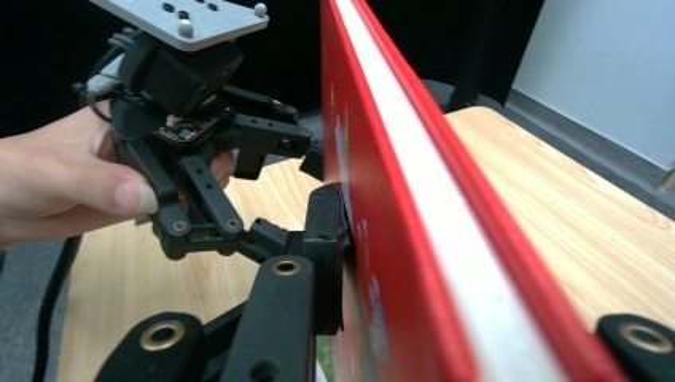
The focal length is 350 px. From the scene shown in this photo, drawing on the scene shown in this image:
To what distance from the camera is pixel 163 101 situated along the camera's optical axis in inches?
6.43

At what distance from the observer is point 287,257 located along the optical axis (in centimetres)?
8.2

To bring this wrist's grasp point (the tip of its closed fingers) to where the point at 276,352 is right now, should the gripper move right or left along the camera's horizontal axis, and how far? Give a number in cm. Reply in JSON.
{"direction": "left", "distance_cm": 1.9}

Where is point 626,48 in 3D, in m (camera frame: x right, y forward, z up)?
(1.023, 1.211, 0.502)

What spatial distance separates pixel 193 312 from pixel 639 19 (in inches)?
62.12

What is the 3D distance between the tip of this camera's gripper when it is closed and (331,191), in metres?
0.014

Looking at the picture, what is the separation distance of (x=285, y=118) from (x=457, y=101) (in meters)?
1.499

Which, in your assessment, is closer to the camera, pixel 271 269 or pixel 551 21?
pixel 271 269

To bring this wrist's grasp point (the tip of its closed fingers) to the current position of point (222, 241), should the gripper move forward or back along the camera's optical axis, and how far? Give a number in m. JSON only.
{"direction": "forward", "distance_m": 0.046}

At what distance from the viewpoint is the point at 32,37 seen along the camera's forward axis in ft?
2.845

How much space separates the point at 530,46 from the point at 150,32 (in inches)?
70.06

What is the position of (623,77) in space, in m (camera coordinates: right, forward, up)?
(1.042, 1.246, 0.413)

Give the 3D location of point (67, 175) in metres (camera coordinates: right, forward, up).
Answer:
(-0.123, 0.157, 0.007)

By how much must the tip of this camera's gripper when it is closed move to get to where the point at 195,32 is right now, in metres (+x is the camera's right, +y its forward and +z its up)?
(-0.071, 0.038, 0.076)

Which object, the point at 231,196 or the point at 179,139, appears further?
the point at 231,196

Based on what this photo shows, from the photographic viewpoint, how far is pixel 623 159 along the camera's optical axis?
1.318 metres

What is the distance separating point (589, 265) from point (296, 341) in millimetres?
379

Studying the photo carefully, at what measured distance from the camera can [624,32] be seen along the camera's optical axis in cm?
119.9

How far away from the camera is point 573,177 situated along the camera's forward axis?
0.429 metres

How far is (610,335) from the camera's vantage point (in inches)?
2.25

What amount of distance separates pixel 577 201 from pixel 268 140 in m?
0.374

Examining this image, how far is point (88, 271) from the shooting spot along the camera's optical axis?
0.345 m

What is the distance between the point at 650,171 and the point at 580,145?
0.259 m

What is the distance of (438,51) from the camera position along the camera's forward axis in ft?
5.091

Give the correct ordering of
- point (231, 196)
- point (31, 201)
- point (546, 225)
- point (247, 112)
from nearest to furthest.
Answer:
1. point (31, 201)
2. point (247, 112)
3. point (546, 225)
4. point (231, 196)

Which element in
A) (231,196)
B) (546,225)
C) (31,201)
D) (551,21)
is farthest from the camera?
(551,21)

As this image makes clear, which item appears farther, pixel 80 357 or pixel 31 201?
pixel 80 357
